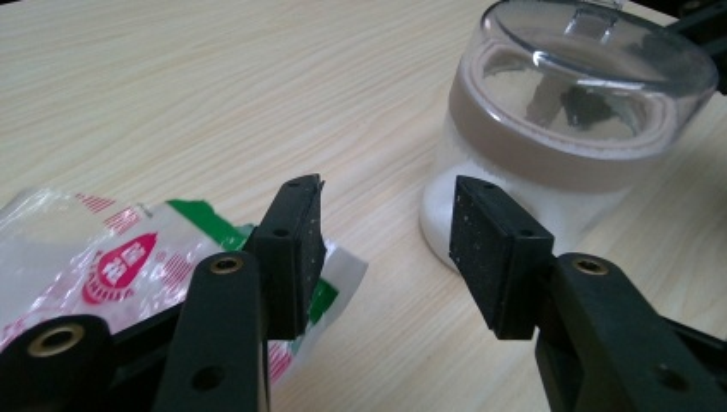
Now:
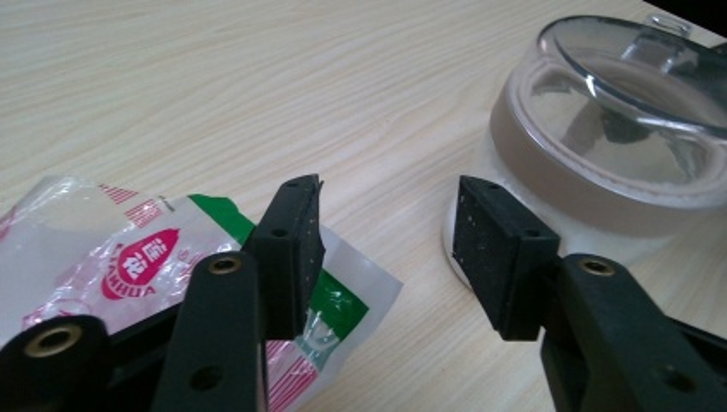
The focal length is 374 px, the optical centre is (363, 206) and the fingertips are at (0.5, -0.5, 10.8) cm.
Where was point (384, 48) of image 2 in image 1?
[359, 53]
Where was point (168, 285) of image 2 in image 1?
[148, 287]
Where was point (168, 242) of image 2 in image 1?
[147, 246]
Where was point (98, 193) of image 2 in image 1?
[75, 203]
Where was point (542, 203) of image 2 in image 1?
[502, 171]
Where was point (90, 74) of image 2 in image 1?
[70, 96]
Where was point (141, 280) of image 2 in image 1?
[121, 284]
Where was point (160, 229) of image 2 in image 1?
[139, 234]
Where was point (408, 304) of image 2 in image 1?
[392, 296]
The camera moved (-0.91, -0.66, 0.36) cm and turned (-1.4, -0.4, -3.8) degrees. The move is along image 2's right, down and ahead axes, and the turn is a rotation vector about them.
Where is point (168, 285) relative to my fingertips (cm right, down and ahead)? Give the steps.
In image 1: (148, 287)
Lens distortion: small
Without the rotation = (148, 287) rotated by (1.4, 0.4, 3.8) degrees = (148, 263)
Parallax in y = 263 - 285 = -22 px
Pixels from centre = 263 - 206 = 57 px
Depth = (focal length × move down - pixels from centre × move ahead) / parallax = (374 × (-0.66) - 57 × 0.36) / (-22) = (-246.84 - 20.52) / (-22) = -267.36 / (-22) = 12.2 cm
Right of the camera = (x - centre x) × depth / focal length = (168 - 363) × 12.2 / 374 = -6.4 cm
Down from the camera = (y - centre y) × depth / focal length = (285 - 206) × 12.2 / 374 = 2.6 cm
From the fingertips = (right, down, depth) - fingertips = (-6.4, 2.6, 12.2) - (0.5, -0.5, 10.8) = (-6.9, 3.1, 1.4) cm
Between the fingers? no
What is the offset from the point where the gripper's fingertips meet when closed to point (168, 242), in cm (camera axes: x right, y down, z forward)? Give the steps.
In image 1: (147, 246)
Lens distortion: small
Without the rotation = (147, 246) rotated by (1.4, 0.4, 3.8) degrees = (149, 222)
Parallax in y = 222 - 242 = -20 px
Pixels from centre = 222 - 206 = 16 px
Depth = (focal length × move down - pixels from centre × move ahead) / parallax = (374 × (-0.66) - 16 × 0.36) / (-20) = (-246.84 - 5.76) / (-20) = -252.6 / (-20) = 12.6 cm
Right of the camera = (x - centre x) × depth / focal length = (168 - 363) × 12.6 / 374 = -6.6 cm
Down from the camera = (y - centre y) × depth / focal length = (242 - 206) × 12.6 / 374 = 1.2 cm
From the fingertips = (right, down, depth) - fingertips = (-6.6, 1.2, 12.6) - (0.5, -0.5, 10.8) = (-7.1, 1.7, 1.8) cm
Between the fingers? no
